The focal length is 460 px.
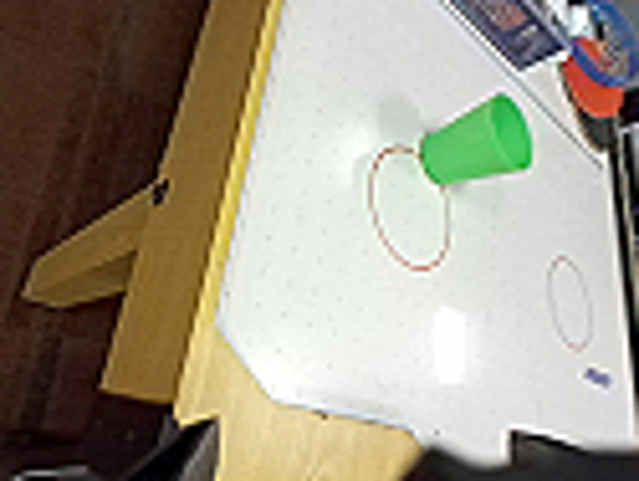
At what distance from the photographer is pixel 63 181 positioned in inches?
38.27

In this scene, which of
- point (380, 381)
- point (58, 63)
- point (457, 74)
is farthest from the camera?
point (58, 63)

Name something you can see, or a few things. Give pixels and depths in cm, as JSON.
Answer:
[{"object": "green bowl", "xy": [483, 135], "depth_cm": 43.7}]

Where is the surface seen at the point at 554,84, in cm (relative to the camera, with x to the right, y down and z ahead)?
(39.1, -26.2, 81.3)

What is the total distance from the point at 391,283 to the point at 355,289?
48 mm

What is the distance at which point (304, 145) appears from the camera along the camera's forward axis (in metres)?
0.390

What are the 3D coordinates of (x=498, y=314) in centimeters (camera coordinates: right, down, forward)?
(20.2, 8.5, 54.7)

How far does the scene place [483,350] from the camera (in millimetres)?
512

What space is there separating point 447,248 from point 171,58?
1023 mm

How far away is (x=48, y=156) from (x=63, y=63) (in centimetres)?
23.3

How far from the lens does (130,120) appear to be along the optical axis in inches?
43.50

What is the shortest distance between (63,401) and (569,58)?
1.138 meters

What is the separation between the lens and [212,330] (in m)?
0.292

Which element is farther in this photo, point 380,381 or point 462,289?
point 462,289

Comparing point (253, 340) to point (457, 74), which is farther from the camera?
point (457, 74)

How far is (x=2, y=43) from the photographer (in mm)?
947

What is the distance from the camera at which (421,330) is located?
448 millimetres

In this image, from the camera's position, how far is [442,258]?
1.614 ft
